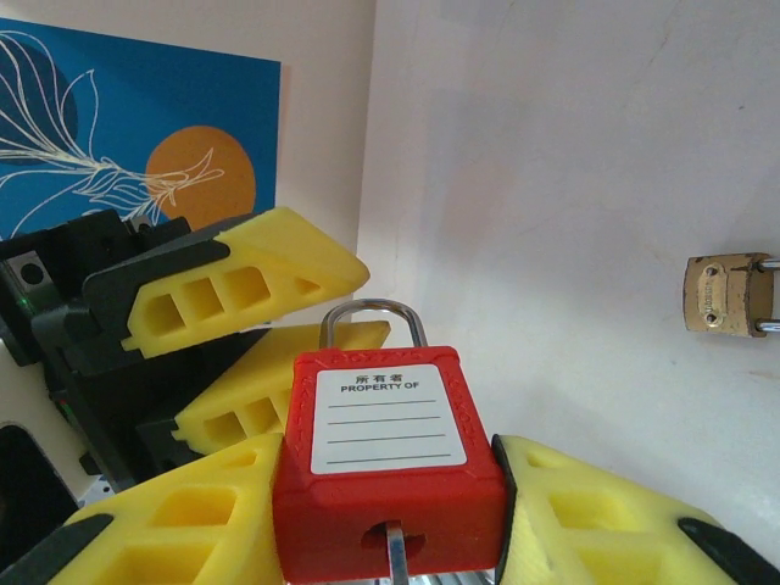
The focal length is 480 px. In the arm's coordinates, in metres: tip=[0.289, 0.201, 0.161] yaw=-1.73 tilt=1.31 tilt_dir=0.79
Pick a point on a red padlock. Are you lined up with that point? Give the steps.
Red padlock: at (388, 488)
Spot straight below the gripper: right of the picture
Offset right in the picture: about 0.017 m (measured in the arm's xy plane; from this camera angle, the point appears left of the landing spot)
Offset up in the picture: about 0.000 m
Picture right, in the arm's axes = (cos(yaw), sin(yaw)) = (cos(-1.73), sin(-1.73)) = (-0.159, -0.987)
Picture up, in the arm's axes = (-sin(yaw), cos(yaw)) = (0.987, -0.159)
Move = offset right * picture right + offset up * picture up = 0.017 * (-0.159, -0.987) + 0.000 * (0.987, -0.159) = (-0.003, -0.017) m
Target = tip + move = (0.289, 0.201) + (-0.003, -0.017) = (0.286, 0.184) m
Distance to move = sqrt((-0.003)^2 + (-0.017)^2) = 0.017 m
Lined up (within 0.02 m)? 0.017 < 0.02, so yes
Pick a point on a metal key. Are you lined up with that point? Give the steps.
Metal key: at (394, 551)
Spot straight below the gripper: right of the picture
Offset right in the picture: about 0.018 m (measured in the arm's xy plane; from this camera angle, the point appears left of the landing spot)
Offset up in the picture: about -0.009 m
Picture right, in the arm's axes = (cos(yaw), sin(yaw)) = (cos(-1.73), sin(-1.73)) = (-0.159, -0.987)
Picture up, in the arm's axes = (-sin(yaw), cos(yaw)) = (0.987, -0.159)
Move = offset right * picture right + offset up * picture up = 0.018 * (-0.159, -0.987) + (-0.009) * (0.987, -0.159) = (-0.012, -0.016) m
Target = tip + move = (0.289, 0.201) + (-0.012, -0.016) = (0.277, 0.185) m
Distance to move = sqrt((-0.012)^2 + (-0.016)^2) = 0.02000 m
Lined up (within 0.02 m)? 0.02000 >= 0.02, so no
